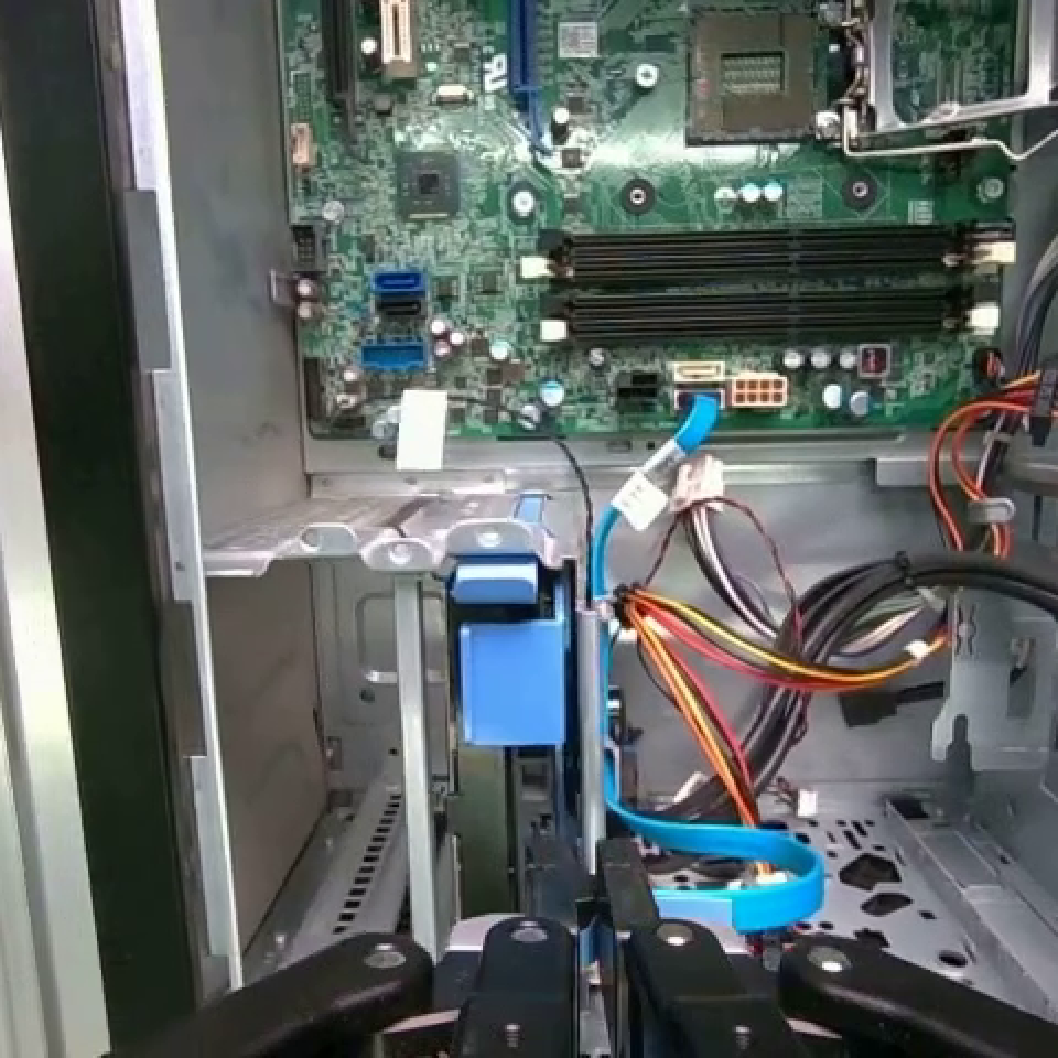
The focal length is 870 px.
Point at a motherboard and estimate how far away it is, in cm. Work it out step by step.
Pixel: (580, 214)
Endpoints: (290, 220), (1009, 207)
Span in pixels = sqrt((1009 - 290)^2 + (220 - 207)^2) = 719 px
Physical span: about 24.7 cm
Distance from the camera = focal length * physical span / span in pixels = 870 * 24.7 / 719 = 29.9 cm
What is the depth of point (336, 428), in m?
0.31
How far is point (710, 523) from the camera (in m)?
0.31
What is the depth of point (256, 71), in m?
0.28
